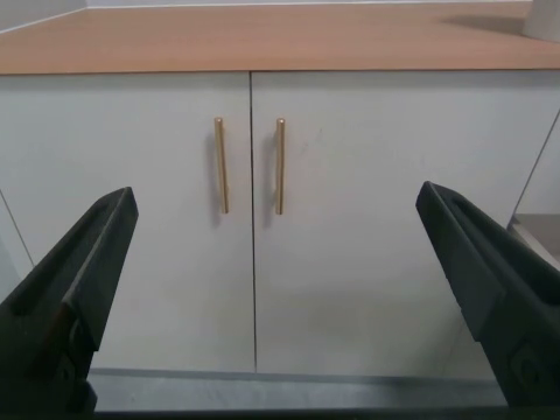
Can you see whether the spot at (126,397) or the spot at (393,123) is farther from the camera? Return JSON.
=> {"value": "spot at (126,397)"}
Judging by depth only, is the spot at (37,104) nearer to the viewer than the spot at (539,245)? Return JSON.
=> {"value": true}
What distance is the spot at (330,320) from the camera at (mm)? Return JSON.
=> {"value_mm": 708}
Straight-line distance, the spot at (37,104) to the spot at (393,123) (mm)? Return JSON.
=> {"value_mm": 451}
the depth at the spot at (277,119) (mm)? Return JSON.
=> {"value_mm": 482}
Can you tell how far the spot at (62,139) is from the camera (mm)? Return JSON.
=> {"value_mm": 488}
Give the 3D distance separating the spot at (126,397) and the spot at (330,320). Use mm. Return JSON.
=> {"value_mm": 524}
